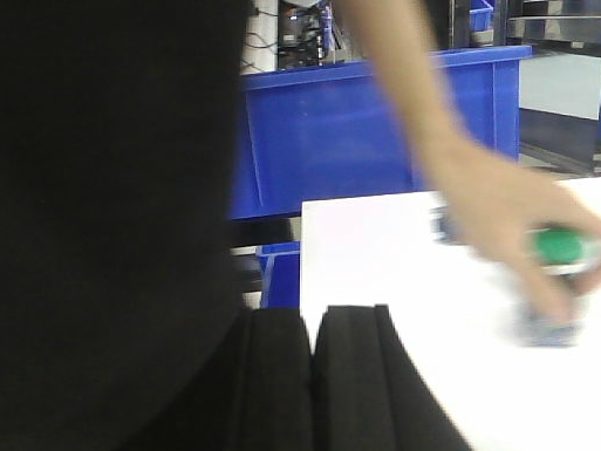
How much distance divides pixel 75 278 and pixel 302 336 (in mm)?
231

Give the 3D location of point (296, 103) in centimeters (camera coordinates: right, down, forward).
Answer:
(-0.4, -14.1, 66.4)

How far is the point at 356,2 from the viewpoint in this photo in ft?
1.294

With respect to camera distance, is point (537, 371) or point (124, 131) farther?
point (537, 371)

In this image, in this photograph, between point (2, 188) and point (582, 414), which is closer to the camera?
point (2, 188)

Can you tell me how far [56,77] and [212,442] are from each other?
21.0cm

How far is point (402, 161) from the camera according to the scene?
69.4 centimetres

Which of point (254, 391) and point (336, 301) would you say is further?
point (336, 301)

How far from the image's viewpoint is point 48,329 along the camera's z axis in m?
0.304

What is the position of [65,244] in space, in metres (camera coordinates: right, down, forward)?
(-0.115, 0.009, 0.288)

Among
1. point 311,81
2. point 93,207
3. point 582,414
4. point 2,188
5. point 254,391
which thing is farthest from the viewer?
point 311,81

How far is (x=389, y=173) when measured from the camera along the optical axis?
696mm

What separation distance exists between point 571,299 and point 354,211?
248 millimetres

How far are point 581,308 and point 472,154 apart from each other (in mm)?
136

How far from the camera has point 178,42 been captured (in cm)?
27.8

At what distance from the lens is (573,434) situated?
315mm

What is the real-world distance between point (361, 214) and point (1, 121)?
37.7 cm

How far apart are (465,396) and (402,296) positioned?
108mm

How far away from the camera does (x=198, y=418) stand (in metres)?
0.084

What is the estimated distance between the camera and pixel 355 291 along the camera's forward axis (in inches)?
17.96

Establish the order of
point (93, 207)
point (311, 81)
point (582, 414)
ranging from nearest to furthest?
point (93, 207), point (582, 414), point (311, 81)

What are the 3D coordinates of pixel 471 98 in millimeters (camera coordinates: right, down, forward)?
(201, -149, 671)

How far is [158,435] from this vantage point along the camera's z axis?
0.080m
